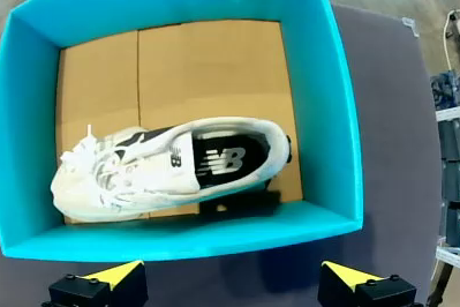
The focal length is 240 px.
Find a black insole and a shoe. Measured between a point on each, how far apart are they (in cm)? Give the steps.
Black insole: at (226, 158), depth: about 26.7 cm
Shoe: at (123, 176), depth: about 21.7 cm
Difference in the image plane: about 10.0 cm
Depth difference = 26.7 - 21.7 = 5.0 cm
Total distance = sqrt(difference in the image plane^2 + depth difference^2) = sqrt(10.0^2 + 5.0^2) = 11.2 cm
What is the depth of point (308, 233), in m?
0.188
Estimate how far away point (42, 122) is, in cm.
25.7
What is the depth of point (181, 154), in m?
0.209
